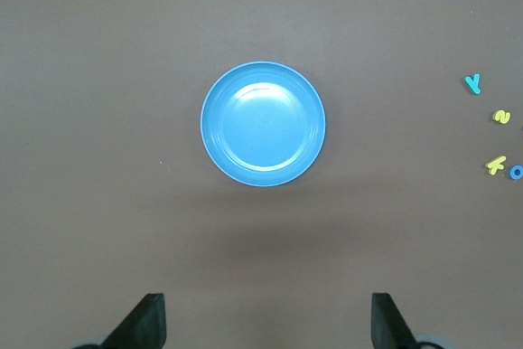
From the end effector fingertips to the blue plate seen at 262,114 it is 432 mm.
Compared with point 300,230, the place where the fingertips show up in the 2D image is lower.
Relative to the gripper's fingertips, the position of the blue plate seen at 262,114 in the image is higher.
